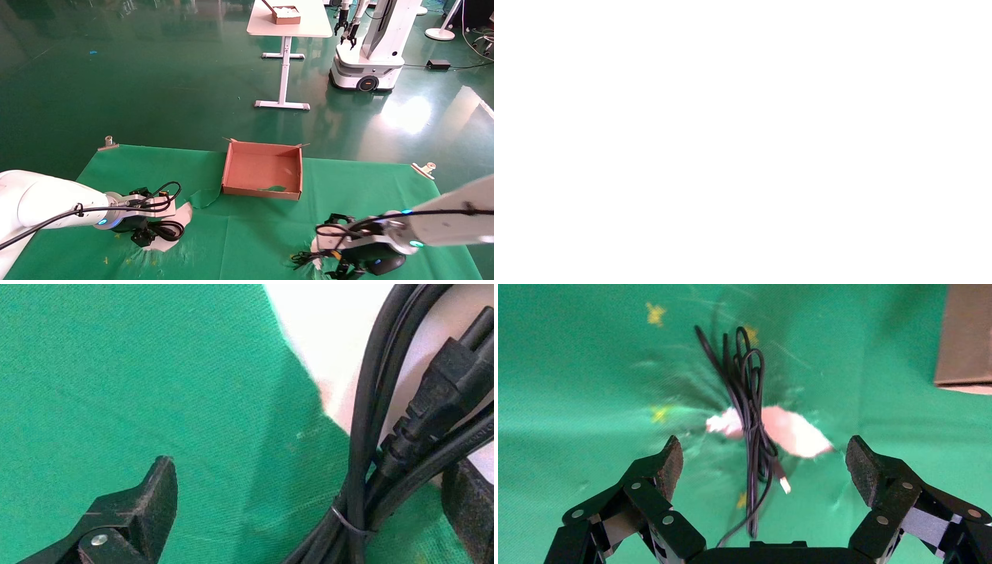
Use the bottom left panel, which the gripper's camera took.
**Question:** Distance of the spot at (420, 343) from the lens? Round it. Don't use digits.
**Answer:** Six inches.

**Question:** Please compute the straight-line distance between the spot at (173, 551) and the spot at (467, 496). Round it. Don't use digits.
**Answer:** Six inches.

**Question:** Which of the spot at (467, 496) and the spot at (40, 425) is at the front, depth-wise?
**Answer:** The spot at (467, 496).

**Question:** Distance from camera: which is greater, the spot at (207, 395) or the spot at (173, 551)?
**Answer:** The spot at (173, 551).

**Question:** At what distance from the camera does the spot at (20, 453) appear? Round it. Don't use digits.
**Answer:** Eleven inches.

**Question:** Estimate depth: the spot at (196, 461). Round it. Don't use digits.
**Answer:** Eight inches.

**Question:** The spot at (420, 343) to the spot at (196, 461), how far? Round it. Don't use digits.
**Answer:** Five inches.

